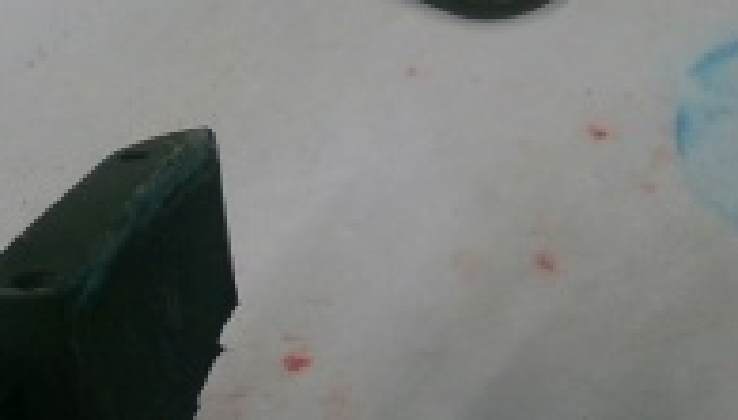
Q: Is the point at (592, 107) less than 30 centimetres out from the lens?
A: yes
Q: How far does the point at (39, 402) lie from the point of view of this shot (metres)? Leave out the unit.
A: 0.078
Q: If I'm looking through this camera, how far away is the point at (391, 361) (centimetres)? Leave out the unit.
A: 13.5
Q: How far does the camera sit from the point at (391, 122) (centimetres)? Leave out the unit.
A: 16.3
